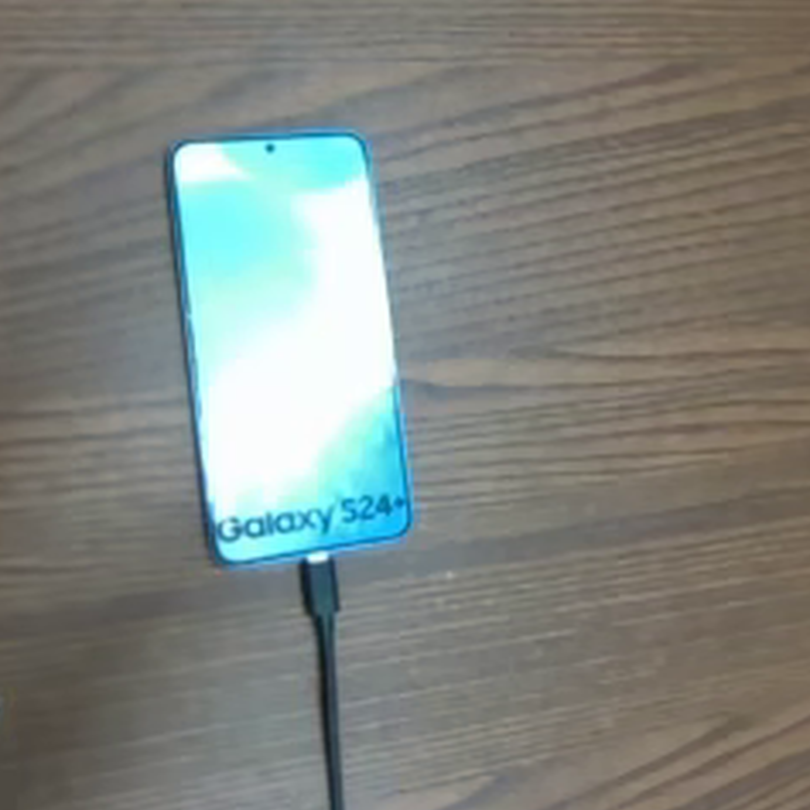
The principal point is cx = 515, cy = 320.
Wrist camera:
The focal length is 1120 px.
<question>Determine the vector, in mm, from the camera's origin to the phone, with components along x right, y down, z forward.</question>
<answer>(-90, -46, 415)</answer>
